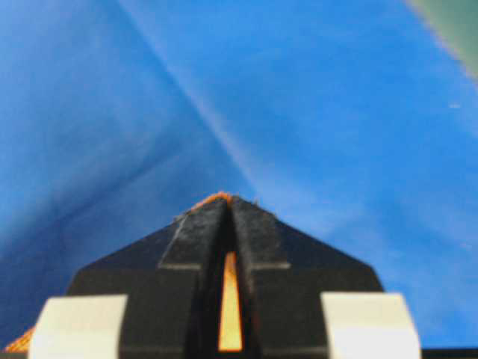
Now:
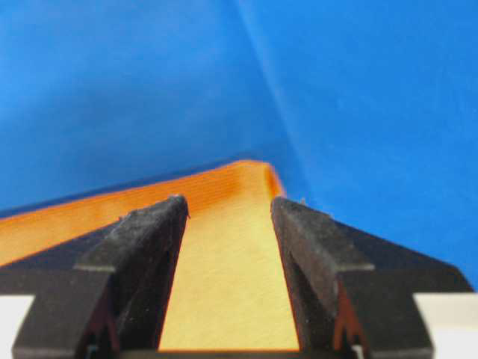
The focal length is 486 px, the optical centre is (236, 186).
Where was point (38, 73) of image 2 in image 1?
out of view
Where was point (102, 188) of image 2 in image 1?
out of view
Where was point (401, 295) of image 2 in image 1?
on the gripper
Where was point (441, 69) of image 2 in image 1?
out of view
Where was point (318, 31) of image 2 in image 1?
out of view
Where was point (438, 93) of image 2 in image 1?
out of view
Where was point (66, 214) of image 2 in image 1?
out of view
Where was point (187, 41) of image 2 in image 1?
out of view
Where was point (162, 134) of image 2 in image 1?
out of view
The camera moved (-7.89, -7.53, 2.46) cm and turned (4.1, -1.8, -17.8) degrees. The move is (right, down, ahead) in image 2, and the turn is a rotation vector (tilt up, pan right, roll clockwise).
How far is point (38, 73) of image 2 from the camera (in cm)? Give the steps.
In image 1: out of view, so can't triangulate
Depth by eye ≈ 31.0 cm
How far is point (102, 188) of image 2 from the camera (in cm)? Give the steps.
In image 1: out of view, so can't triangulate
Depth by eye ≈ 29.6 cm
